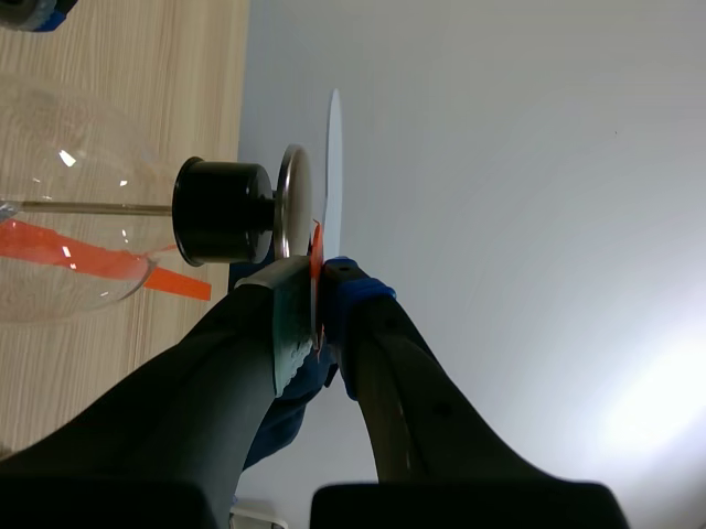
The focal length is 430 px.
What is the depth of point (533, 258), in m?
1.074
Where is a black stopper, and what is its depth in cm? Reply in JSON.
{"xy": [222, 203], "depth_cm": 14.1}
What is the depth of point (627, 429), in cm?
145.2
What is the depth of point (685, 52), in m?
0.819
